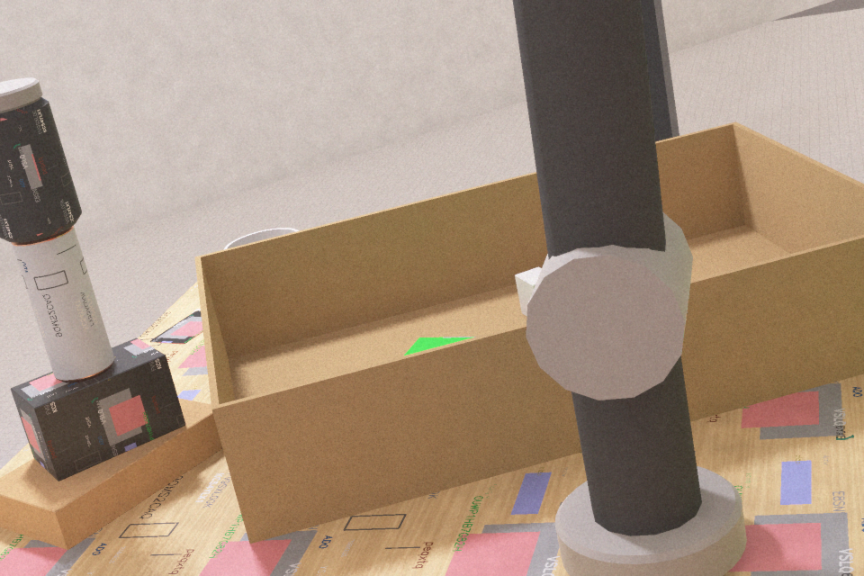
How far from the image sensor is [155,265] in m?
4.08

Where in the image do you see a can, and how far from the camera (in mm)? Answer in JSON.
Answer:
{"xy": [65, 306], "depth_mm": 1134}

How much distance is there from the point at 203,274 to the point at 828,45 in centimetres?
410.3

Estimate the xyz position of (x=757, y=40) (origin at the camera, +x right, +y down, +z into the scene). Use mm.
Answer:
(1276, -969, 5288)

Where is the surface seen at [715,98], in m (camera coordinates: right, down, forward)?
(0.971, -0.648, 4.610)

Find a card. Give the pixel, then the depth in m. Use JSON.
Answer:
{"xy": [182, 330], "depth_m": 1.547}

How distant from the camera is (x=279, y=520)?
41.90 inches

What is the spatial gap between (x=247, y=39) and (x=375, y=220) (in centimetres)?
328.7

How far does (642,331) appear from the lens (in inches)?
32.60

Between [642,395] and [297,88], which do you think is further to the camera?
[297,88]

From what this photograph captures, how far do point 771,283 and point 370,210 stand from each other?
10.315 feet

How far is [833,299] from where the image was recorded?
43.33 inches

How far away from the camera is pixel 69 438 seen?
45.25 inches

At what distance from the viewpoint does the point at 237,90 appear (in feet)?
15.05

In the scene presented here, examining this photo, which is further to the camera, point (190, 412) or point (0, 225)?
point (190, 412)

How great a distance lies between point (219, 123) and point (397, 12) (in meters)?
0.76

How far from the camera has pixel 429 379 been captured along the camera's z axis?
105.2cm

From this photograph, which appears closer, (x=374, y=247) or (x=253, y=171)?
(x=374, y=247)

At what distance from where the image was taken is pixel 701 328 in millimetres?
1085
